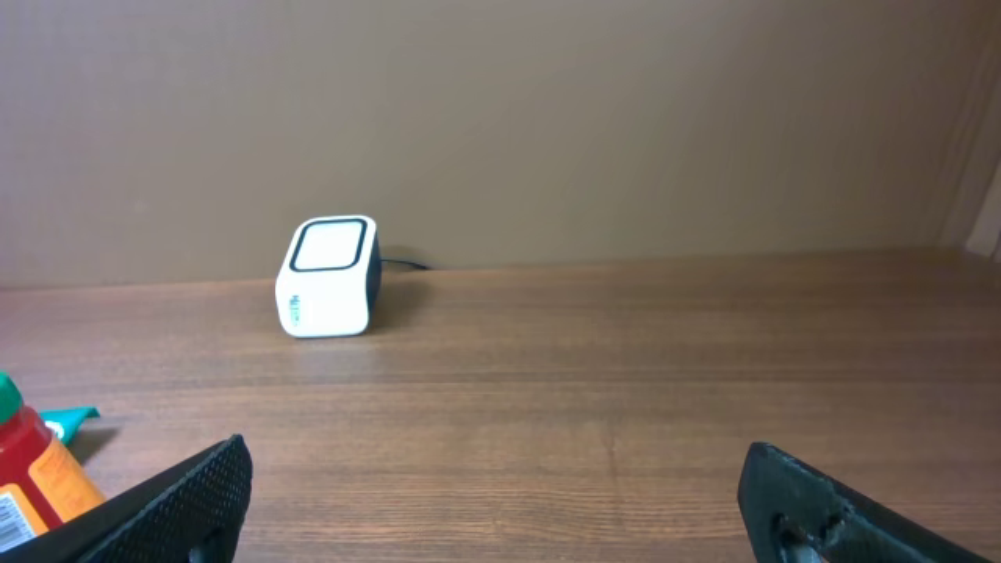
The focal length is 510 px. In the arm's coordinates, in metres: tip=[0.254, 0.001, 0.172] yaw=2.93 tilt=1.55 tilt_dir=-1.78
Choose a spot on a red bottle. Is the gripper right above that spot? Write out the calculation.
Red bottle: pixel (50, 493)
Going straight down, the gripper lands: below the image
Error right in the image: about -0.180 m
Error up in the image: about 0.071 m
Image right, in the arm's axes = (cos(yaw), sin(yaw)) = (cos(2.93), sin(2.93)) = (-0.978, 0.210)
Image up, in the arm's axes = (-sin(yaw), cos(yaw)) = (-0.210, -0.978)
Move = error right * image right + error up * image up = -0.180 * (-0.978, 0.210) + 0.071 * (-0.210, -0.978) = (0.161, -0.107) m
Goal = tip + move = (0.254, 0.001) + (0.161, -0.107) = (0.415, -0.106) m
Length of the move = sqrt(0.161^2 + (-0.107)^2) = 0.193 m
Lined up (within 0.02 m)? 0.193 >= 0.02, so no
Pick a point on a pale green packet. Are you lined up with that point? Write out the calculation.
Pale green packet: pixel (64, 421)
Going straight down, the gripper lands: below the image
Error right in the image: about -0.332 m
Error up in the image: about 0.220 m
Image right, in the arm's axes = (cos(yaw), sin(yaw)) = (cos(2.93), sin(2.93)) = (-0.978, 0.210)
Image up, in the arm's axes = (-sin(yaw), cos(yaw)) = (-0.210, -0.978)
Move = error right * image right + error up * image up = -0.332 * (-0.978, 0.210) + 0.220 * (-0.210, -0.978) = (0.278, -0.285) m
Goal = tip + move = (0.254, 0.001) + (0.278, -0.285) = (0.532, -0.284) m
Length of the move = sqrt(0.278^2 + (-0.285)^2) = 0.398 m
Lined up (within 0.02 m)? 0.398 >= 0.02, so no
